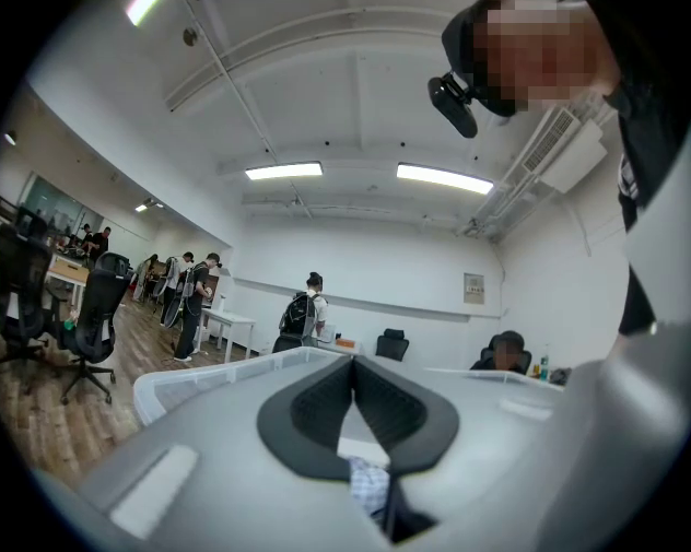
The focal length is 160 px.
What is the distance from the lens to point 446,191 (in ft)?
7.322

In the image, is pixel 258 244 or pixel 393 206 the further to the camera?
pixel 258 244

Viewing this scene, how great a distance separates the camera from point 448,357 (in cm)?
232.3

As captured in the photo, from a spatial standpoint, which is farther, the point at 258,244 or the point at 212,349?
the point at 258,244

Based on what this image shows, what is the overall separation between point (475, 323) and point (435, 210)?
2064 mm

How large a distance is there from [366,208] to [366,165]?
30.33 inches

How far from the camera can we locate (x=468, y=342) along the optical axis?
7.590 feet

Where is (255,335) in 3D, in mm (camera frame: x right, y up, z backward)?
(-1802, -1188, -2972)

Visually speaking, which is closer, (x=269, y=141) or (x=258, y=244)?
(x=269, y=141)

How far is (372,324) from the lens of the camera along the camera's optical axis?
8.747 ft

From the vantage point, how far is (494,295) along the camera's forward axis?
237.4cm

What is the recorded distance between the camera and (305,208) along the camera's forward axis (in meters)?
2.916

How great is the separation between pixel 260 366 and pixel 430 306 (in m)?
2.777

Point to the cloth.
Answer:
(369, 482)

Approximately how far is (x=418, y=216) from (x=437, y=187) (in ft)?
1.890

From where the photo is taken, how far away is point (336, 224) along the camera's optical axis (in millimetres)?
3145

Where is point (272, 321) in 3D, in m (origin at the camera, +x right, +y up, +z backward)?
(-1.403, -0.892, -2.984)

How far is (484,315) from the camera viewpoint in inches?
91.94
